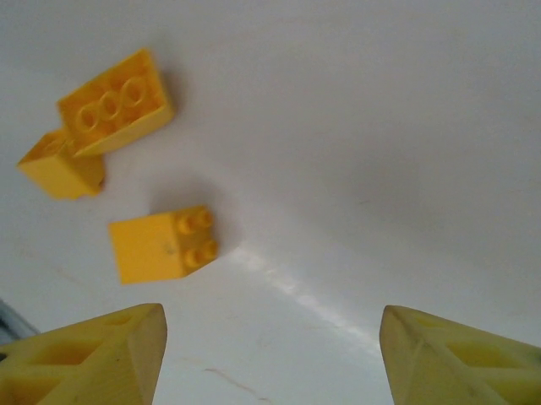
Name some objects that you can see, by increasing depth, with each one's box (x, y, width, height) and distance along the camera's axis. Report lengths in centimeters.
1. yellow toy building block: [109, 206, 109, 78], 15.2 cm
2. yellow toy building block: [57, 49, 117, 107], 16.4 cm
3. yellow toy building block: [17, 129, 88, 69], 17.6 cm

